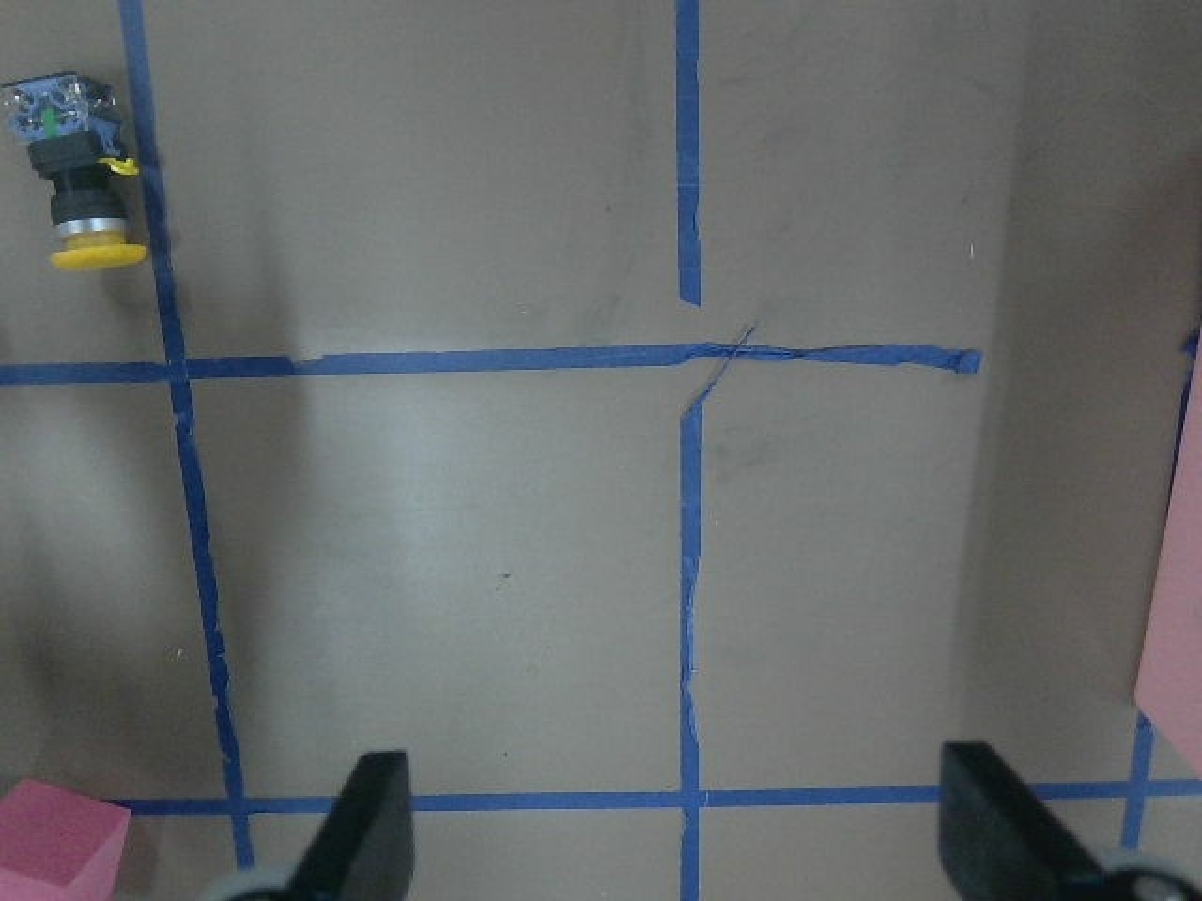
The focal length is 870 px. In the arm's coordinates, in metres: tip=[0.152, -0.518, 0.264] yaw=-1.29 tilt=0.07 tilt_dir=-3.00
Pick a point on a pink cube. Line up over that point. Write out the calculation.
Pink cube: pixel (61, 836)
Where the gripper would land: (638, 481)
Offset right in the image: about -0.291 m
Offset up in the image: about -0.169 m
Image right, in the arm's axes = (cos(yaw), sin(yaw)) = (cos(-1.29), sin(-1.29)) = (0.277, -0.961)
Image up, in the arm's axes = (-sin(yaw), cos(yaw)) = (0.961, 0.277)
Move = offset right * image right + offset up * image up = -0.291 * (0.277, -0.961) + (-0.169) * (0.961, 0.277) = (-0.243, 0.233) m
New position = tip + move = (0.152, -0.518) + (-0.243, 0.233) = (-0.091, -0.285) m
Distance to move = sqrt((-0.243)^2 + 0.233^2) = 0.337 m
Lined up already (within 0.02 m)? 0.337 >= 0.02, so no
